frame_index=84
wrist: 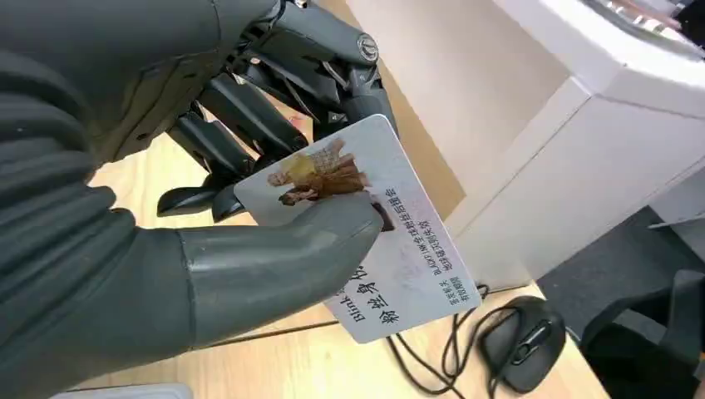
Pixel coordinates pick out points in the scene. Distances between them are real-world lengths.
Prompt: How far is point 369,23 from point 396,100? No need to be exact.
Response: Around 0.17 m, point to point.

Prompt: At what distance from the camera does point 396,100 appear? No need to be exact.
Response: Its depth is about 0.55 m.

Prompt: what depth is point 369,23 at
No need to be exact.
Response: The depth is 0.61 m.

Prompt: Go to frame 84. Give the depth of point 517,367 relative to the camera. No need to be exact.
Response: Around 0.30 m.

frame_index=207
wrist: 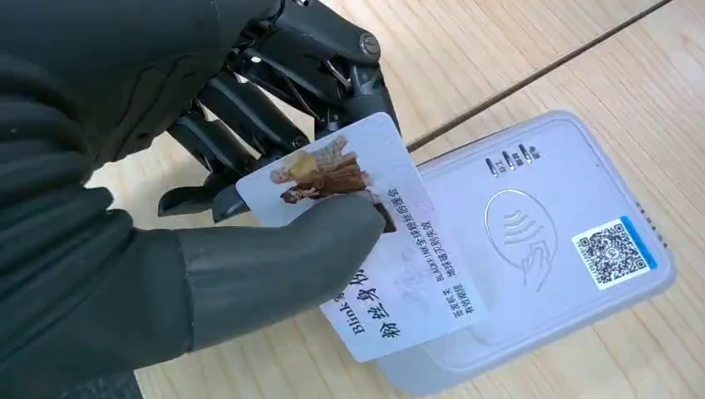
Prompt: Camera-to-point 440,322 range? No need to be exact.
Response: Maybe 0.13 m.

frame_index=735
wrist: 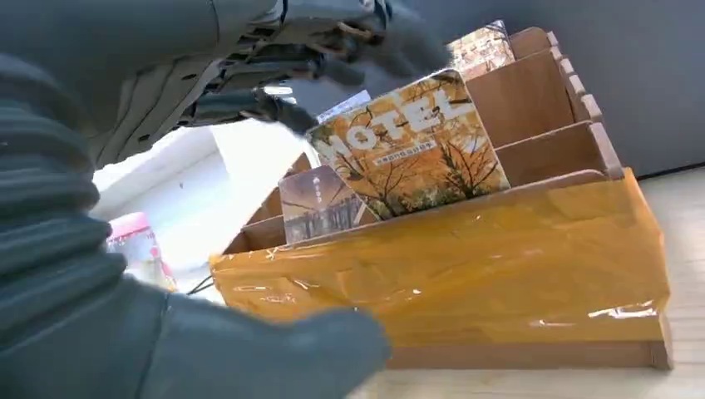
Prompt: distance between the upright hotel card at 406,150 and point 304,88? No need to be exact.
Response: Estimated: 0.25 m.

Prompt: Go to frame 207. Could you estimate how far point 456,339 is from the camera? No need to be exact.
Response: Roughly 0.13 m.

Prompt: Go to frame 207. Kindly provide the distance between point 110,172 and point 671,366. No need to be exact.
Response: Around 0.27 m, point to point.

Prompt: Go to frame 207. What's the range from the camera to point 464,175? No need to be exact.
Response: I'd say 0.14 m.

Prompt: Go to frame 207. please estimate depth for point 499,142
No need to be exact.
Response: 0.14 m, roughly.

